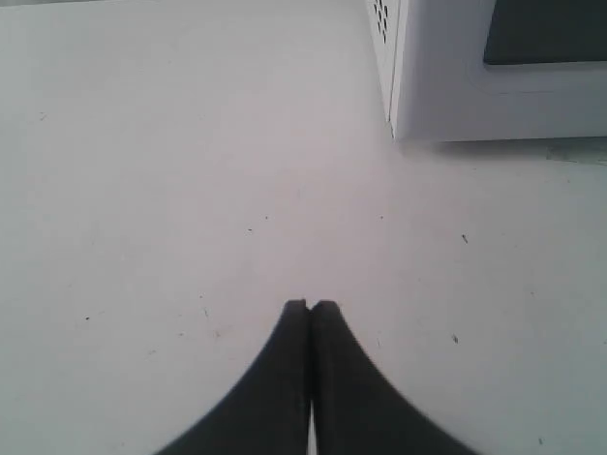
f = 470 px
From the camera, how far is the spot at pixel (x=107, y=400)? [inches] 9.8 inches.
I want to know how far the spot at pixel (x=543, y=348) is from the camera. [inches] 10.1 inches.
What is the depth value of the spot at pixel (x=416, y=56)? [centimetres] 29.7 centimetres.
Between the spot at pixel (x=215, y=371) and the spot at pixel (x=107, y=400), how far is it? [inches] 2.1 inches.
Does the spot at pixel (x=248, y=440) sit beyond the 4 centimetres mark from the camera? Yes.
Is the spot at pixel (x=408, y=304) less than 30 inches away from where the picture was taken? Yes.
